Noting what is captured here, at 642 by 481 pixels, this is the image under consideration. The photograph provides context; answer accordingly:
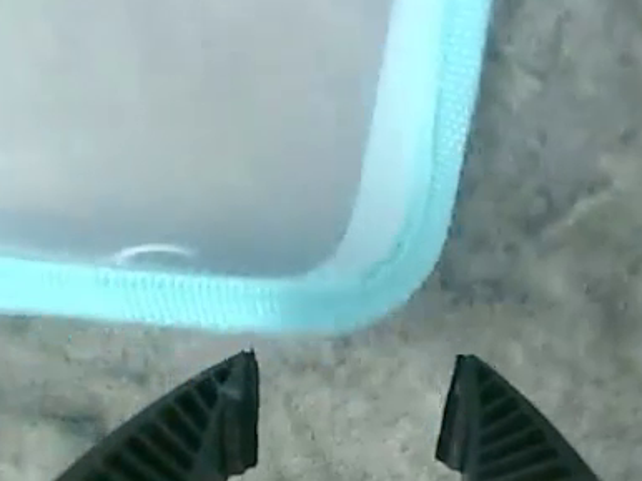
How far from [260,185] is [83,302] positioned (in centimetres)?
4.3

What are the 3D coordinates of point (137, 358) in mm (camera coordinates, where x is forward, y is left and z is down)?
(162, 40, 26)

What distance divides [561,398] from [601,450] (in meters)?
0.02

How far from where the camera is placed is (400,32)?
5.95 inches

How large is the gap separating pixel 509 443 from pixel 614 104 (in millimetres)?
84

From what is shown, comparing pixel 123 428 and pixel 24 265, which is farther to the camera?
pixel 24 265

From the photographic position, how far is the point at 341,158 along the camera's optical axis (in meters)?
0.16

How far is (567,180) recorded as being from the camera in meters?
0.16

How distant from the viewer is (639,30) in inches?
6.12

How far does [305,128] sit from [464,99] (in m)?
0.03

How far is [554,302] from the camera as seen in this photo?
0.17 metres

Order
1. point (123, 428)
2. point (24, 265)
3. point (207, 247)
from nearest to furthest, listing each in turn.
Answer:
point (123, 428)
point (24, 265)
point (207, 247)

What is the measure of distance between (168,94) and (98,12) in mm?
20

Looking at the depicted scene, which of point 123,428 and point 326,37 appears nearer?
point 123,428

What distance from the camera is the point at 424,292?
163 millimetres

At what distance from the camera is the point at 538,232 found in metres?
0.16

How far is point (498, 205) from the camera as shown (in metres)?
0.16

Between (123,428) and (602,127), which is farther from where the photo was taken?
(602,127)

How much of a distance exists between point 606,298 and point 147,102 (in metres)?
0.11

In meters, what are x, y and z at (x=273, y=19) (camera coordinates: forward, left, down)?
(0.150, 0.009, -0.044)

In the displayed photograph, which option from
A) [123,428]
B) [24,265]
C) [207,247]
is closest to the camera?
[123,428]

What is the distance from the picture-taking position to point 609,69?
15.7 cm

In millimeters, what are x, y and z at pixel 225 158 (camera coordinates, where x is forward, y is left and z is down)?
(154, 20, -17)
